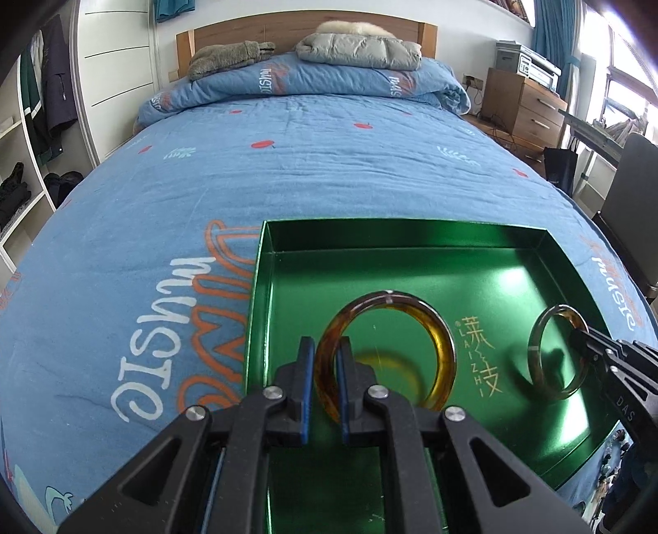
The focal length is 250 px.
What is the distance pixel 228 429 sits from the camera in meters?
0.060

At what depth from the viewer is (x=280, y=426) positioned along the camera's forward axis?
0.063 meters

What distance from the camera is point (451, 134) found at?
21.86 inches

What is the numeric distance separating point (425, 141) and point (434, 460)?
56.7 centimetres

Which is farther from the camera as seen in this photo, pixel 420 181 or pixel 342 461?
pixel 420 181

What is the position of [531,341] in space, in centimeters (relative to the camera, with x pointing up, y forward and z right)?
(-4.6, 13.2, 14.8)

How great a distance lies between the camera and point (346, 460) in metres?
0.106

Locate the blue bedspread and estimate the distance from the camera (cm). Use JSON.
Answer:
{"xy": [287, 164], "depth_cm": 33.5}

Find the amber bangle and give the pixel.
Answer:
(441, 354)

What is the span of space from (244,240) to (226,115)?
660 mm

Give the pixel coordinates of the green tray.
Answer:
(263, 288)

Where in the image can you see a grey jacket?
(357, 47)

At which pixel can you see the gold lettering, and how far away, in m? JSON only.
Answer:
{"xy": [489, 378], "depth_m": 0.134}

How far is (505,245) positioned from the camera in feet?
0.701

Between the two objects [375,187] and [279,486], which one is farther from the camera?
[375,187]

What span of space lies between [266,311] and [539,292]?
252mm

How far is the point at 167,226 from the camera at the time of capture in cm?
23.7

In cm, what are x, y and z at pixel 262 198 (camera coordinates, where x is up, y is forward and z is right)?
(8.7, 26.6, -7.1)

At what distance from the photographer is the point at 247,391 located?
0.103 meters

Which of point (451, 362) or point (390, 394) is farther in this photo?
point (451, 362)

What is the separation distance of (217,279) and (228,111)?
0.773 m

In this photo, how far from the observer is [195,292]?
17.9cm
